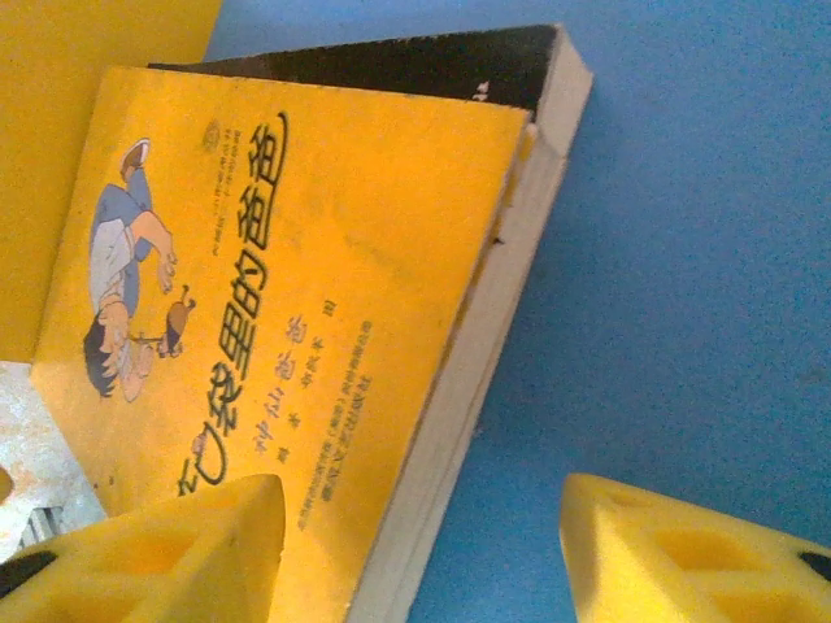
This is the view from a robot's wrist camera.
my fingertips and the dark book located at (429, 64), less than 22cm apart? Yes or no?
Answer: yes
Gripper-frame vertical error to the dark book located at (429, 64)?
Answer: 7.2cm up
